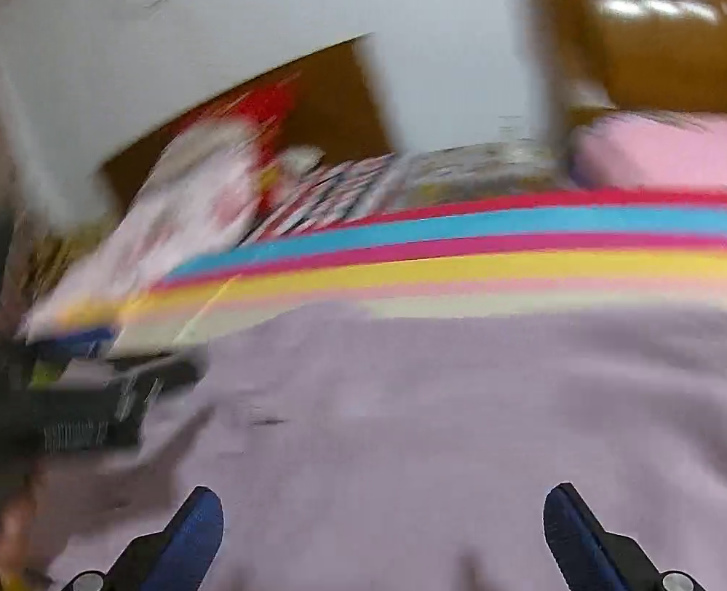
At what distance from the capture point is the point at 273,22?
1.459 meters

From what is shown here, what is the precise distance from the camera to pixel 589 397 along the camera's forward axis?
0.601 ft

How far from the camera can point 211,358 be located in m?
0.325

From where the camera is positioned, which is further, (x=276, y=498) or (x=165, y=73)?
(x=165, y=73)

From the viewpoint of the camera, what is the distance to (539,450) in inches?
6.65

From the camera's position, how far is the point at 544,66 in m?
1.315

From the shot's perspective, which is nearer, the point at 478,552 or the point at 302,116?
the point at 478,552

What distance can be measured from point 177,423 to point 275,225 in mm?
1064

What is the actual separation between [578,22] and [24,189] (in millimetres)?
2698

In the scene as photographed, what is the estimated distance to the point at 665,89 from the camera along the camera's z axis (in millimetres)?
1060

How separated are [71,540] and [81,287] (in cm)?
136.5

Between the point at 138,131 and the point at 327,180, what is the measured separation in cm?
106.5

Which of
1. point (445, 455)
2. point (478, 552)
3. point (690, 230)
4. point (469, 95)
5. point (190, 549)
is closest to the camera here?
point (190, 549)

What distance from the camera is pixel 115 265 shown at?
4.762 ft

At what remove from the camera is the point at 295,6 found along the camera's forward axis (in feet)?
4.627

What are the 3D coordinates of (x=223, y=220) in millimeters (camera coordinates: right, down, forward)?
(-389, -220, 1213)

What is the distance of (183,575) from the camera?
0.250 feet

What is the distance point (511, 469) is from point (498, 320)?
0.346ft

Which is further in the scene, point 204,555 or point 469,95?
point 469,95

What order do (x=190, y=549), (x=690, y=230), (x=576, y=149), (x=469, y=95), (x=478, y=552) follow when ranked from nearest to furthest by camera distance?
1. (x=190, y=549)
2. (x=478, y=552)
3. (x=690, y=230)
4. (x=576, y=149)
5. (x=469, y=95)

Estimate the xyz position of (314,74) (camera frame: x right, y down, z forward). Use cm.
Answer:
(-18.7, -82.6, 152.1)

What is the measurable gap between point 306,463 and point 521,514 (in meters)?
0.106

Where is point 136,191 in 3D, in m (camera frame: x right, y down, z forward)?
(-1.117, -0.554, 1.998)
